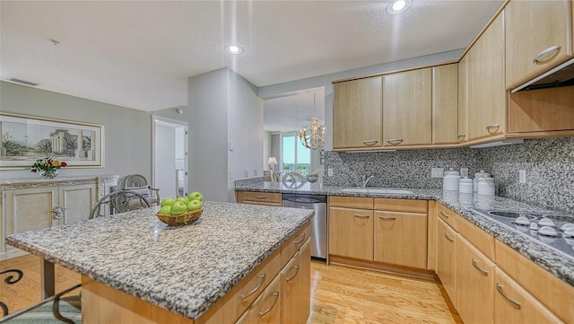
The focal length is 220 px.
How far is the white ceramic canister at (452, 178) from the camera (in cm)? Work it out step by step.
Opposite edges: (451, 167), (451, 191)
True size ≈ 25.0 cm
Size in pixels = 191 − 167 = 24 px
Distance = focal length × true size ÷ size in pixels = 220 × 25.0 ÷ 24 = 229.2 cm
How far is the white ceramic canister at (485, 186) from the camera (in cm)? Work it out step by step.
Opposite edges: (486, 176), (486, 195)
True size ≈ 17.1 cm
Size in pixels = 195 − 176 = 19 px
Distance = focal length × true size ÷ size in pixels = 220 × 17.1 ÷ 19 = 198.0 cm
